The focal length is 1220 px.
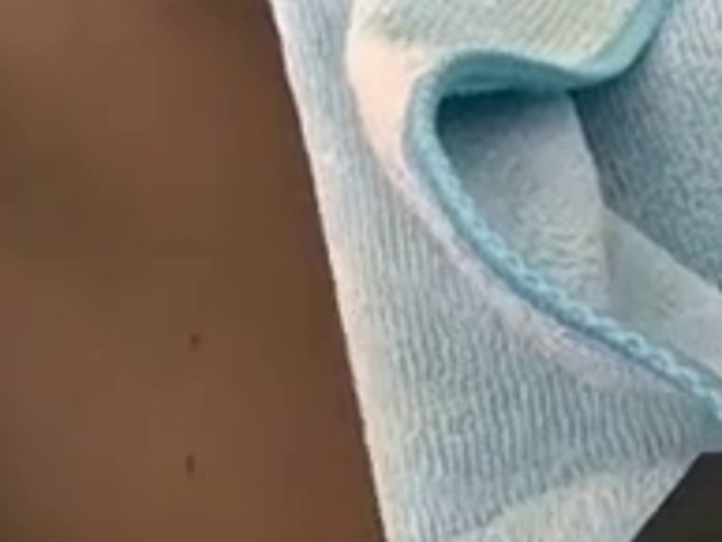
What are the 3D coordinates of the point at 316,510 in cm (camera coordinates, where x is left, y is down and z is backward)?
(0.7, 4.4, -22.8)

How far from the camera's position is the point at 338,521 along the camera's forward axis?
0.223 meters

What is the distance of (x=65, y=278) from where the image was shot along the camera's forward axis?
0.294 metres

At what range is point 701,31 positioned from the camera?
0.173m

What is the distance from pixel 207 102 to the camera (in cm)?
27.8

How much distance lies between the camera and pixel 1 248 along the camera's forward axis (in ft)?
1.025

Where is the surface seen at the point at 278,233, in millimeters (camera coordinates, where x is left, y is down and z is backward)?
(15, -7, -252)

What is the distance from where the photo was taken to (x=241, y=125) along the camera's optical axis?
0.268 m

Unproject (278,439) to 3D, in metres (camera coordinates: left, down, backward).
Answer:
(0.014, 0.032, -0.238)

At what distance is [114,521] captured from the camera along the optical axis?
0.263 m

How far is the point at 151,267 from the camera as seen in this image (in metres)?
0.275

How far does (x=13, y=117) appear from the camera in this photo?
0.323m

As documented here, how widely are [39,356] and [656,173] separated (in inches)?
6.58
